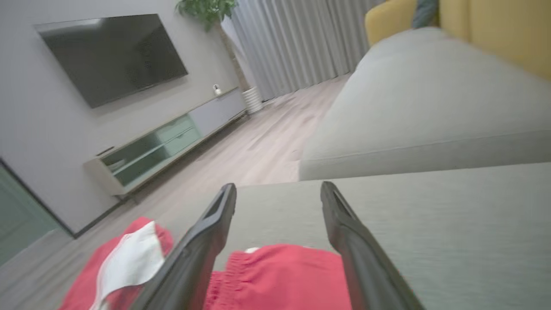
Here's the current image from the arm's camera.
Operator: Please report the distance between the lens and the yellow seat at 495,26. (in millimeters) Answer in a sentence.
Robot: From where the picture was taken, the yellow seat at 495,26 is about 703 millimeters away.
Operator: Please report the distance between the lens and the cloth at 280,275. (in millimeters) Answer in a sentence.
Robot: From where the picture was taken, the cloth at 280,275 is about 167 millimeters away.
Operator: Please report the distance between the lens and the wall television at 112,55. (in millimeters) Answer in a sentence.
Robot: From where the picture was taken, the wall television at 112,55 is about 1973 millimeters away.
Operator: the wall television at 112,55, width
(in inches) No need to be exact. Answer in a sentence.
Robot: The wall television at 112,55 is roughly 29 inches across.
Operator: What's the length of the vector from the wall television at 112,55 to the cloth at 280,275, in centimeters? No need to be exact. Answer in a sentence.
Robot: Between the wall television at 112,55 and the cloth at 280,275, the distance is 268 centimeters.
